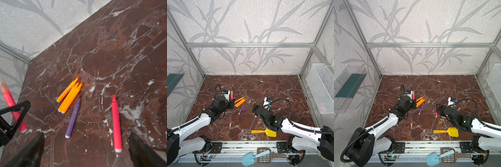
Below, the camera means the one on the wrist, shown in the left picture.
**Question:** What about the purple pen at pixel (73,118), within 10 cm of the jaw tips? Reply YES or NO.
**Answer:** NO

